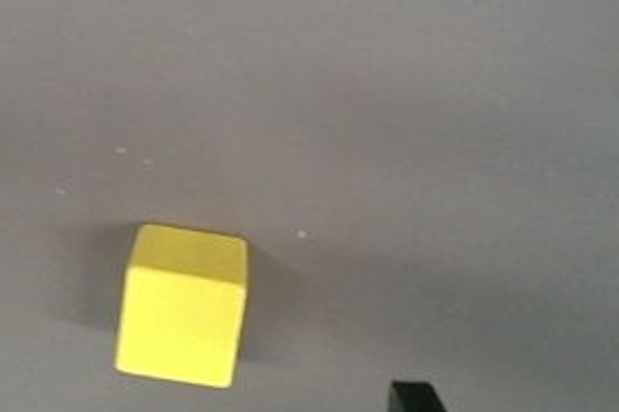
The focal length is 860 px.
Prompt: How wide is the yellow block at x=188, y=276, for grasping purposes (centimetres)? Return JSON.
Response: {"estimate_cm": 4.9}

